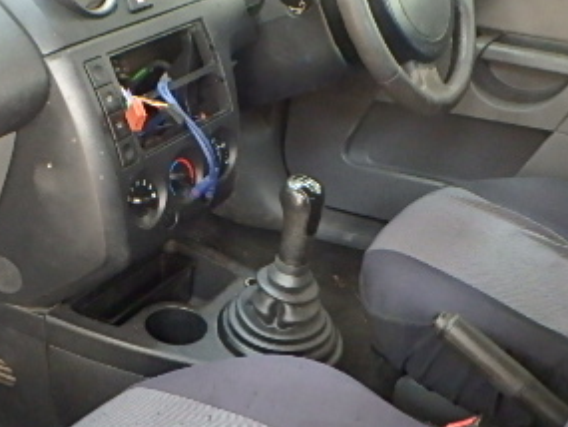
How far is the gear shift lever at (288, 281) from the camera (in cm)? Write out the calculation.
Edges: (295, 174), (295, 357)
Physical size ~ 21.5 cm
Size in the image = 357 - 174 = 183 px
Focal length ~ 880 px
Depth = focal length * physical size / size in the image = 880 * 21.5 / 183 = 103.4 cm
